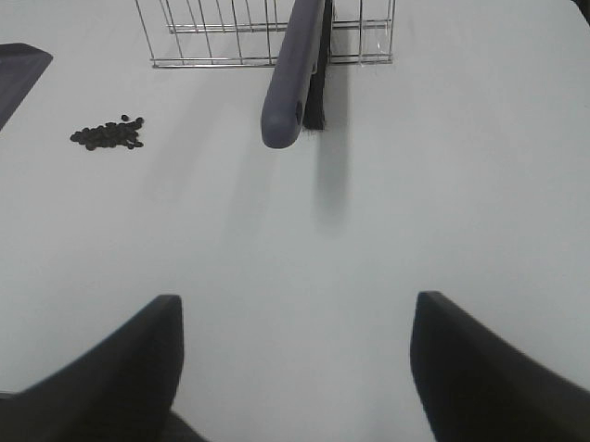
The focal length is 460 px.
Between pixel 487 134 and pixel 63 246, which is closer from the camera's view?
pixel 63 246

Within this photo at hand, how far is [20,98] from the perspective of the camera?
1.818 ft

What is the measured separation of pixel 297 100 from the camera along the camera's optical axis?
334 millimetres

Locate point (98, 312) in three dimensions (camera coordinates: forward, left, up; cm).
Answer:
(37.6, 15.7, -7.3)

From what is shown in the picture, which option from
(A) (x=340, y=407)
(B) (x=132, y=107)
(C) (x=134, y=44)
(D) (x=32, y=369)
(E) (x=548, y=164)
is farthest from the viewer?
(C) (x=134, y=44)

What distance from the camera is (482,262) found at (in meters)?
0.38

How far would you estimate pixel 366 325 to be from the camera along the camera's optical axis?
35.5 cm

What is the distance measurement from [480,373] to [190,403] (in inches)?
11.28

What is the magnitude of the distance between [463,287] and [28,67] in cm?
57.8

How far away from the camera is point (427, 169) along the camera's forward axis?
447 mm

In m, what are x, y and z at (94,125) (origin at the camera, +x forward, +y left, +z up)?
(0.517, 0.223, 0.106)

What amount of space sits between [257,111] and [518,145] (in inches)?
10.71

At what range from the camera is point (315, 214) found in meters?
0.42

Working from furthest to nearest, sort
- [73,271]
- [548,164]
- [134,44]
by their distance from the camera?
[134,44] > [548,164] > [73,271]

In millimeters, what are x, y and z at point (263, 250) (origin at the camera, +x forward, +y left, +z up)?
(402, 27, -26)

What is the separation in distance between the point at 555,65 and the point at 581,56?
0.120ft

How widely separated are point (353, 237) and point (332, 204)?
0.137 ft

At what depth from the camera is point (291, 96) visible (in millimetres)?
331

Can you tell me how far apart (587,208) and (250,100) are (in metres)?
0.35

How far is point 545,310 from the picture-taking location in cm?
35.4

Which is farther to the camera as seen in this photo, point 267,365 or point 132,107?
point 132,107

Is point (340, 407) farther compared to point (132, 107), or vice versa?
point (132, 107)

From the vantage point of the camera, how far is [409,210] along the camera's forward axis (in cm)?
41.8
